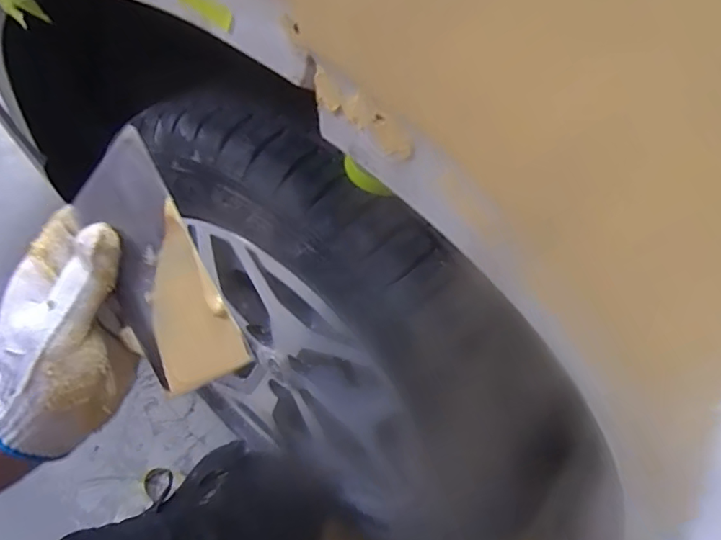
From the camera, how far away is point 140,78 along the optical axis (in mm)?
731

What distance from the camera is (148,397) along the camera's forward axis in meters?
1.03

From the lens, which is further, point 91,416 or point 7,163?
point 7,163

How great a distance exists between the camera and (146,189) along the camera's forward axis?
28.8cm

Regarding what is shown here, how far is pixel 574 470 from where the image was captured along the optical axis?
546mm

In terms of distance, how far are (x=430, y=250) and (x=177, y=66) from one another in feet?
1.65

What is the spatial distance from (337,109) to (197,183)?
0.27 metres

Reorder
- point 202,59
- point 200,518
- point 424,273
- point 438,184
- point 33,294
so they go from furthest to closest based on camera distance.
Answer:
point 202,59, point 200,518, point 424,273, point 33,294, point 438,184

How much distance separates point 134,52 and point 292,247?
41.7cm

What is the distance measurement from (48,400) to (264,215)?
22.1 cm

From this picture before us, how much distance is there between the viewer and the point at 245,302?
65.1 centimetres

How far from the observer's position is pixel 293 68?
316 mm

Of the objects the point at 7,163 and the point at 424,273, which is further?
the point at 7,163

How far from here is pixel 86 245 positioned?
296 mm

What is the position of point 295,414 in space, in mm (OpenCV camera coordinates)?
(-95, 210, 778)

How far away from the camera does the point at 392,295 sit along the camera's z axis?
43.1cm

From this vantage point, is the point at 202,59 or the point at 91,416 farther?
the point at 202,59

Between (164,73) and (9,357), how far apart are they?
1.775 feet

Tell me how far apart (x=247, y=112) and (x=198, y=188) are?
90mm

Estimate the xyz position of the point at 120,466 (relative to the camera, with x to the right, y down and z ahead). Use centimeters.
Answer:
(-42.7, 35.0, 95.0)

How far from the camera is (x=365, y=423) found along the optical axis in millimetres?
614

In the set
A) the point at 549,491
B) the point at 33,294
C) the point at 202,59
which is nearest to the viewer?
the point at 33,294

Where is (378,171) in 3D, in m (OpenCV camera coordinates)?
(0.010, -0.054, 0.293)
